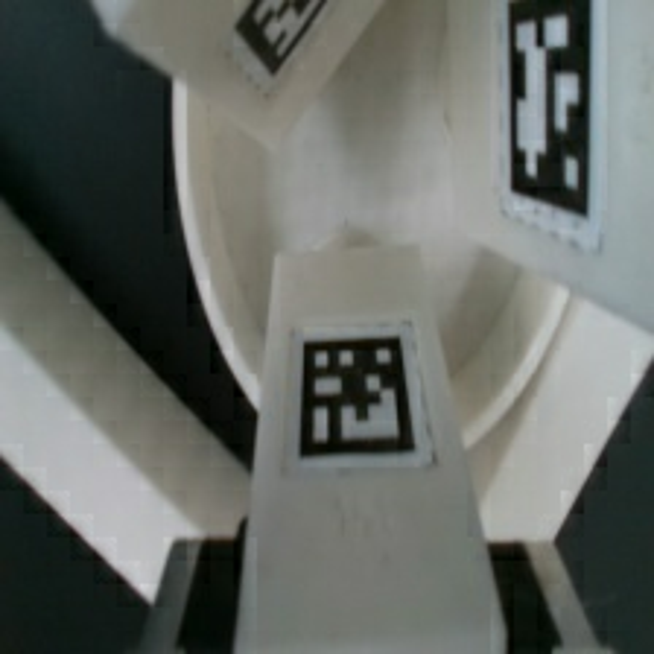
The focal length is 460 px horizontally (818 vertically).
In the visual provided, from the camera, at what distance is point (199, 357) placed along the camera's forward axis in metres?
0.15

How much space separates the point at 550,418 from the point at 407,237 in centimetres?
4.8

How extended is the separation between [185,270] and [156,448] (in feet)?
0.11

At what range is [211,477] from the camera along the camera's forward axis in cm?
14.2

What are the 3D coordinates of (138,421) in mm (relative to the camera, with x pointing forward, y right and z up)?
(136, -57, -17)

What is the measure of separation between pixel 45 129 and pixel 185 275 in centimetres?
4.9

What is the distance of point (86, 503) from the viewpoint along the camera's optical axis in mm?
129

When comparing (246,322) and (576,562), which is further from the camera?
(576,562)

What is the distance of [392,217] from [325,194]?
0.067ft

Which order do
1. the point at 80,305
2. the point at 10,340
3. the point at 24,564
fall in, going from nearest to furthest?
the point at 10,340 < the point at 80,305 < the point at 24,564

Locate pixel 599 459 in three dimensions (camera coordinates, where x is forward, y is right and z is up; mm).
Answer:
(154, 89, -26)

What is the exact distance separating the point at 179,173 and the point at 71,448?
5.3cm

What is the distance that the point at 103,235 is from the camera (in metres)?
0.15

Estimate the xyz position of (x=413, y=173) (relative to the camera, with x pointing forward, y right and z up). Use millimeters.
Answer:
(135, 24, 24)

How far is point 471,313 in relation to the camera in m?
0.14

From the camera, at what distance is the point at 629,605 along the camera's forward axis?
164mm

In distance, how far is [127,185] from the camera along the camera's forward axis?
0.14m

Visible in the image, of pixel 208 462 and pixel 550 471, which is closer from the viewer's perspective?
pixel 550 471

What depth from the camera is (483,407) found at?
124 mm

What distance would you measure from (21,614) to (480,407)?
17.2cm

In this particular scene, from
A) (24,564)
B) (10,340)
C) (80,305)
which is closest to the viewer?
(10,340)

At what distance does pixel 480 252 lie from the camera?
0.446 ft

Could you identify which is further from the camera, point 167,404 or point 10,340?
point 167,404
